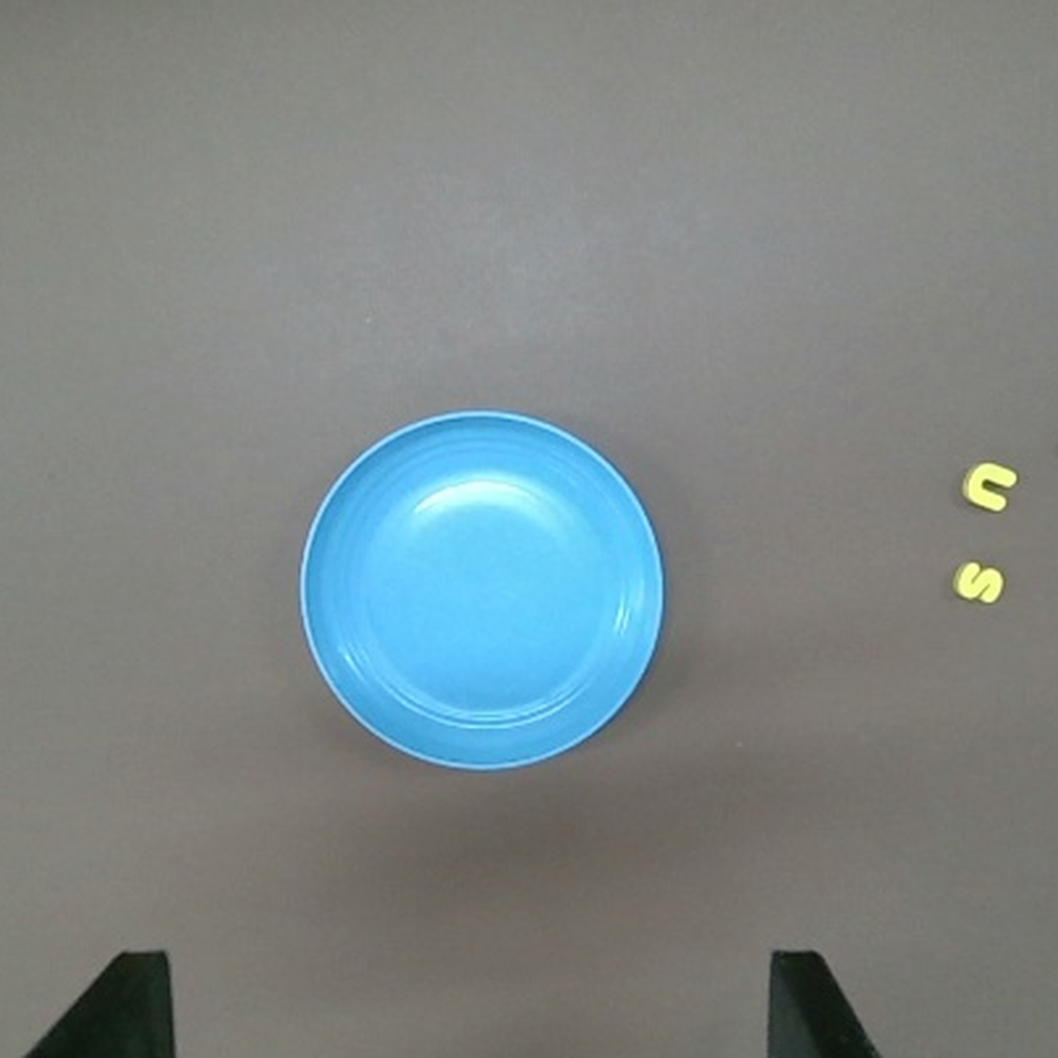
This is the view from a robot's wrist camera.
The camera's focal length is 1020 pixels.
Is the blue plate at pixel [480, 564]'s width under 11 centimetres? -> No
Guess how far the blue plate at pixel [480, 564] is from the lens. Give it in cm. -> 57.1
